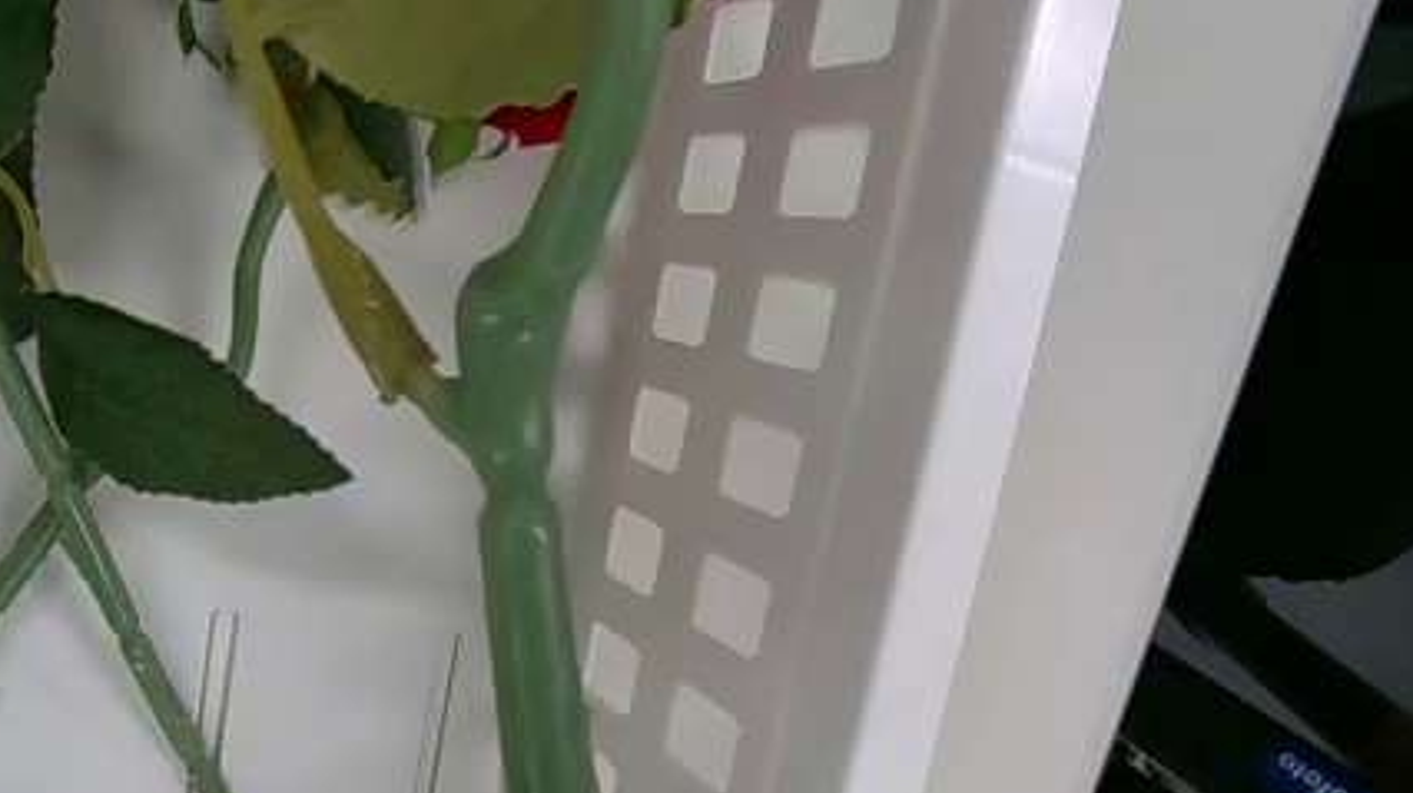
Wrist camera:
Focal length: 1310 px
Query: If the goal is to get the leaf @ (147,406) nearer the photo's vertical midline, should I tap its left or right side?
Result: left
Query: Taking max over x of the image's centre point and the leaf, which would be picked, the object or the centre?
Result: the centre
